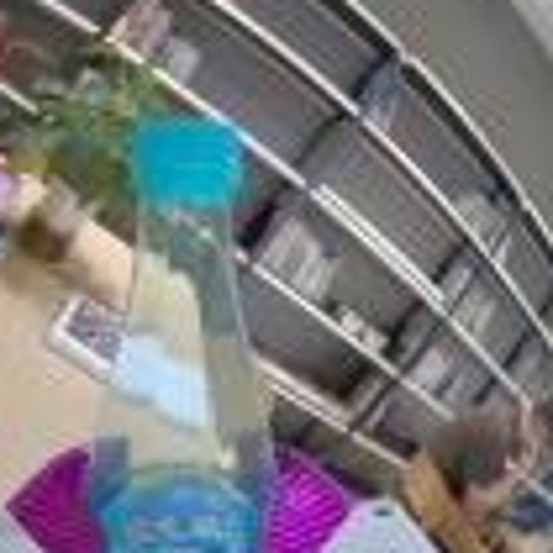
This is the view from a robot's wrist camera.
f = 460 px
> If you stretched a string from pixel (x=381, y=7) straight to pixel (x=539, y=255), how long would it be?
Around 198.9 centimeters.
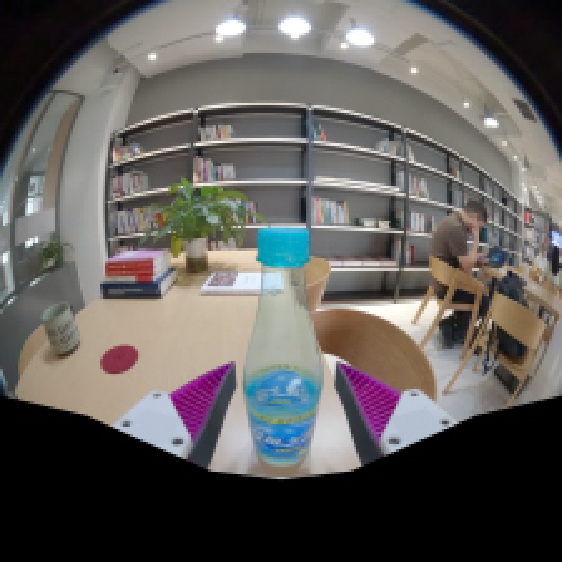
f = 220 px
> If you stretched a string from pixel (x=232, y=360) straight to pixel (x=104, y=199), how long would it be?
Around 242.7 centimeters.
